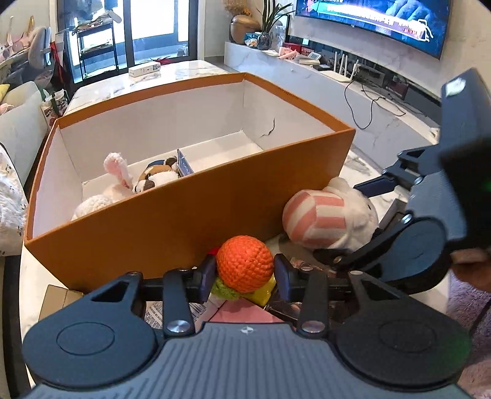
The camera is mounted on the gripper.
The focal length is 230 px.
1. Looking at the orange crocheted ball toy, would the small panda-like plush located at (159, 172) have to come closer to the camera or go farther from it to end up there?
closer
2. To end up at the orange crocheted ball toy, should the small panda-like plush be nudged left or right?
right
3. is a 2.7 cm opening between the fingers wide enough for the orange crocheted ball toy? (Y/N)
N.
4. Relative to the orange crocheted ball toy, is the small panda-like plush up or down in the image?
up
